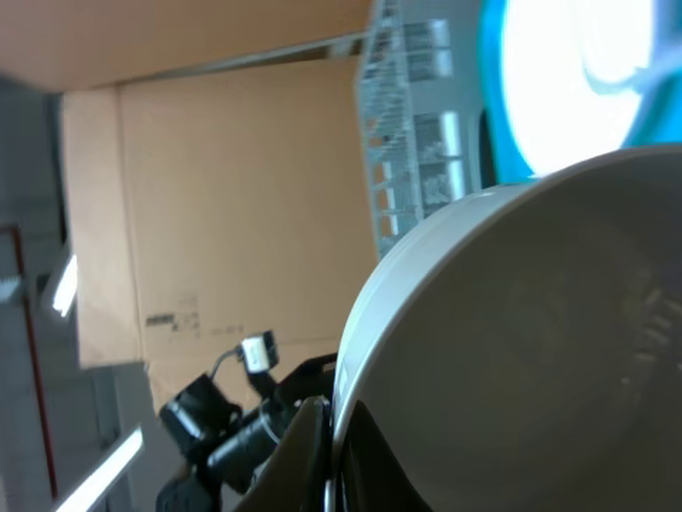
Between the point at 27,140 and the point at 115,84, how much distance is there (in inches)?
85.28

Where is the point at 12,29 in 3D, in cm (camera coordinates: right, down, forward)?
(-53.3, -36.8, 72.9)

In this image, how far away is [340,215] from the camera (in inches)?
44.08

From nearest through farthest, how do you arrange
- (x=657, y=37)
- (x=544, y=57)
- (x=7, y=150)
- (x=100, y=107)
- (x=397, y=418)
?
1. (x=397, y=418)
2. (x=657, y=37)
3. (x=544, y=57)
4. (x=100, y=107)
5. (x=7, y=150)

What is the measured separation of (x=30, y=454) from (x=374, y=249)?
9.619 feet

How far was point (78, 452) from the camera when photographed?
283.6 centimetres

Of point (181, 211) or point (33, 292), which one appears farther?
point (33, 292)

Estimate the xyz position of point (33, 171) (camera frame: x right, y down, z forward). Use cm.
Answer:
(-189.5, -52.1, 278.2)

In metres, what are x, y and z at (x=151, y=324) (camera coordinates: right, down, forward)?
(-0.462, 0.168, 1.113)

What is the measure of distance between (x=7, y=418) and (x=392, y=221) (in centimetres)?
298.2

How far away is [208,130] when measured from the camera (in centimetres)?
111.5

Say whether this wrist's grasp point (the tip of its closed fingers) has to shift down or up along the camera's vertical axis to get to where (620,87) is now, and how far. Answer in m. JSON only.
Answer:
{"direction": "up", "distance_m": 0.142}

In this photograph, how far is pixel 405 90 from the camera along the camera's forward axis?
1.613 ft

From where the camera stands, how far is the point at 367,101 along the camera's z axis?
0.945 m

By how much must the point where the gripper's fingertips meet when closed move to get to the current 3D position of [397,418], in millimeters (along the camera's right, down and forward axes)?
(18, 13, 39)

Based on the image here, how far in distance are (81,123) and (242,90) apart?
403mm

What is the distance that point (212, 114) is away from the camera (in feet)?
3.658

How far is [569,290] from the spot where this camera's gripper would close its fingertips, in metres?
0.085

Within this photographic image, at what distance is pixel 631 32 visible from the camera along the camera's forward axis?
0.913 feet

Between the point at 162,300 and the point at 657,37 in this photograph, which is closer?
the point at 657,37

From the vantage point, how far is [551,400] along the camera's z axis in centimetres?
14.7

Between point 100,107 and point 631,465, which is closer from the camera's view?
point 631,465

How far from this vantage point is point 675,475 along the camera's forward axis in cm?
13.3

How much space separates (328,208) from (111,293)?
0.570 metres

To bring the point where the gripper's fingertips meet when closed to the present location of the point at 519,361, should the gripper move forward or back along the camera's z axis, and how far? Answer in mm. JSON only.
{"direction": "forward", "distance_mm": 47}

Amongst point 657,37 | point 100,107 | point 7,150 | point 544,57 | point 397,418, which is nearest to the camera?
point 397,418

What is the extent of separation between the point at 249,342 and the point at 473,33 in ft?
1.352
